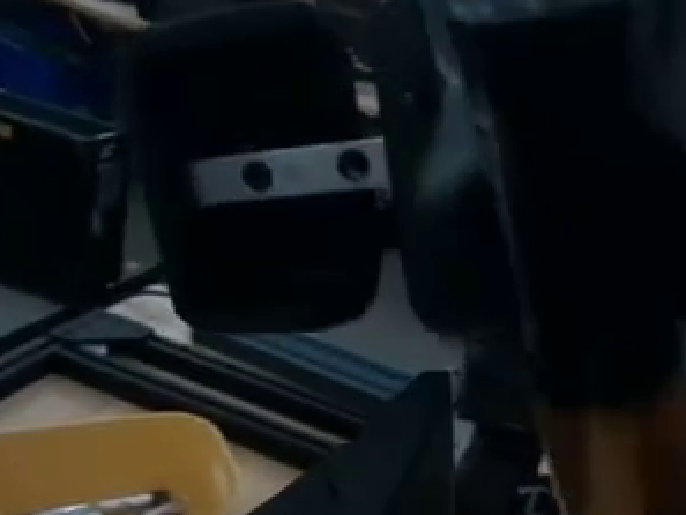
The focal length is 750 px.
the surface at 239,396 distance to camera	24.8 inches
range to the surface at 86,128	91.7 inches
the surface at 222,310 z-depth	6.1 inches
